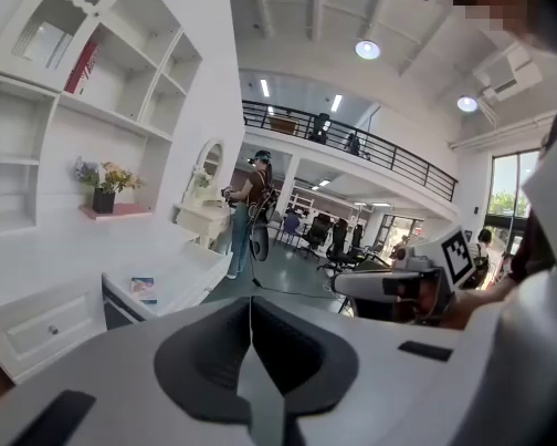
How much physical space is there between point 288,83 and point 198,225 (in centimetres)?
528.5

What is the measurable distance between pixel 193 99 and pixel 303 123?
396.6 cm

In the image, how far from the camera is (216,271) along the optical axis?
702 millimetres

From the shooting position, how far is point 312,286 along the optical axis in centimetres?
267.4

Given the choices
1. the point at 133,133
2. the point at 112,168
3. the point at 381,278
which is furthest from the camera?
the point at 133,133

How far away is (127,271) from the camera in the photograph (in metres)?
0.491

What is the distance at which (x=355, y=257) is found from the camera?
3569 millimetres

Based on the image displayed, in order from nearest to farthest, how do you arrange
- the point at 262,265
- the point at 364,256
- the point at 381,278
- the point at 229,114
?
1. the point at 381,278
2. the point at 229,114
3. the point at 262,265
4. the point at 364,256

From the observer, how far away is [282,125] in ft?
14.095

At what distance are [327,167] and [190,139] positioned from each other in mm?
3875

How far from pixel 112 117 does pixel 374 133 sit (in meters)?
6.149

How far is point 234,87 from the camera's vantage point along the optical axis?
174.6 cm

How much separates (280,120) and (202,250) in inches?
181.21

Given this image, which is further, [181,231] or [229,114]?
[229,114]

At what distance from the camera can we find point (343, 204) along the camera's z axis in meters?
5.754

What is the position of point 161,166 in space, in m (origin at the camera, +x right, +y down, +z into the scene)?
(-0.739, -0.369, 0.876)

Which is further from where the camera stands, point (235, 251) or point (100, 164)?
point (235, 251)

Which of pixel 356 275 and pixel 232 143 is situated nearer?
pixel 356 275

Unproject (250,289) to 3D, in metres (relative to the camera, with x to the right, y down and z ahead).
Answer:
(-0.328, 0.813, 1.933)

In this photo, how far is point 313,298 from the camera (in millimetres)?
2300

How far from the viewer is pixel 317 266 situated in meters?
3.678

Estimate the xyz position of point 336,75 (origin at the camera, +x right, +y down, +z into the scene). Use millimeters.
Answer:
(1791, -4086, 3747)

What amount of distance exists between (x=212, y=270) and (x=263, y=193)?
1.230m
